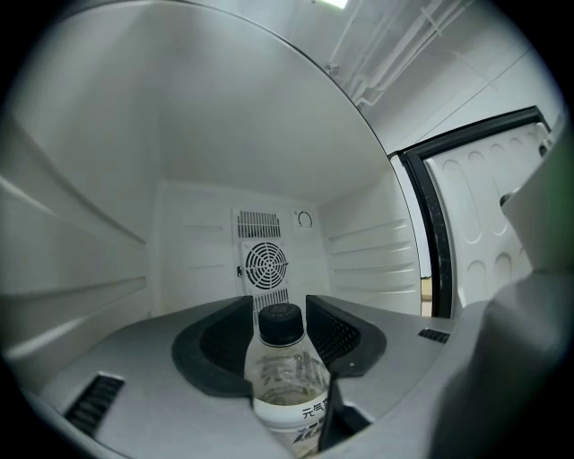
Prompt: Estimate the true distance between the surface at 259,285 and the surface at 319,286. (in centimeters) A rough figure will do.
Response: 16 cm

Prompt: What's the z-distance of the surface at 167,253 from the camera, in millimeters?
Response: 144 mm

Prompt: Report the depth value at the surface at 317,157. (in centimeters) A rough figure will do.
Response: 18 cm

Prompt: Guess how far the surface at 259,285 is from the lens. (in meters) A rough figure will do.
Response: 0.21 m

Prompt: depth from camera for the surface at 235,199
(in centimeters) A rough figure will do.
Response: 22 cm

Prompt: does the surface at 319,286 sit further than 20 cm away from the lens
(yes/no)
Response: yes

